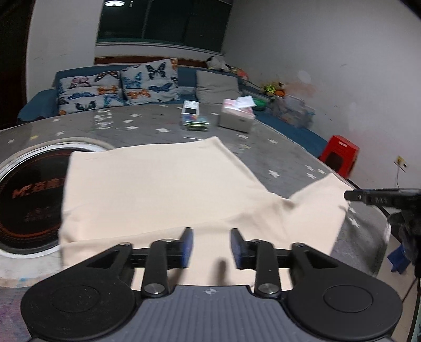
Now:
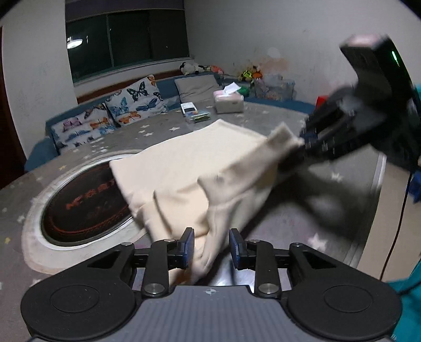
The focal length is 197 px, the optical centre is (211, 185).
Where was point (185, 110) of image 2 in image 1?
[186, 109]
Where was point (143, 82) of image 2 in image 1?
[164, 63]
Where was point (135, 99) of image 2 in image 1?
[151, 77]
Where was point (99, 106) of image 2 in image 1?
[113, 73]
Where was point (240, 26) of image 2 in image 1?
[280, 39]
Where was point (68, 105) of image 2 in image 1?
[84, 62]
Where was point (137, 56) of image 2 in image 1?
[169, 35]
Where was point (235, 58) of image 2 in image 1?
[264, 69]
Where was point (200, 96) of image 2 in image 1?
[214, 96]
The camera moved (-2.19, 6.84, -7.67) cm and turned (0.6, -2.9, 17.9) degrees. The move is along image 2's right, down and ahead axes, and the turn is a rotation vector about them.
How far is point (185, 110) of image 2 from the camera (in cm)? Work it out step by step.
Match in image 1: (186, 109)
Lens distortion: too large to triangulate
Depth ≈ 62.8 cm
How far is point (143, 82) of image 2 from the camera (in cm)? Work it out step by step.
Match in image 1: (164, 63)
Lens distortion: too large to triangulate
Depth ≈ 185.8 cm
